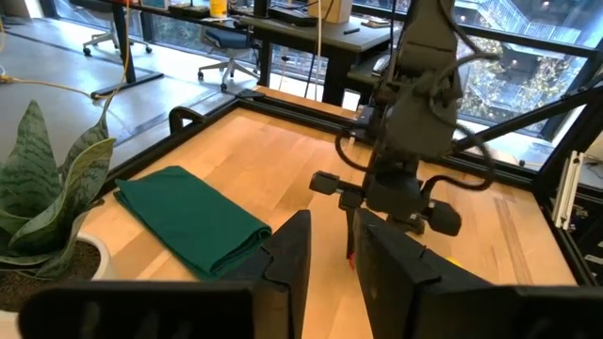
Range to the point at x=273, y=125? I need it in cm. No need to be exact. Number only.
74

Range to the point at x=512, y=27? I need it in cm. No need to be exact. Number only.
273

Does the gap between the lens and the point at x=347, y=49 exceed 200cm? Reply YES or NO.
NO.

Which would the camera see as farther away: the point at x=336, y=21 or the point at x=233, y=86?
point at x=233, y=86

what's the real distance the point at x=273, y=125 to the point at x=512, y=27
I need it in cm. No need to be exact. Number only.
303

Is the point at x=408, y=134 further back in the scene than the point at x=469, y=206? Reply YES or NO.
NO.

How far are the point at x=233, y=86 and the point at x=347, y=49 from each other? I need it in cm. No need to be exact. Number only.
243

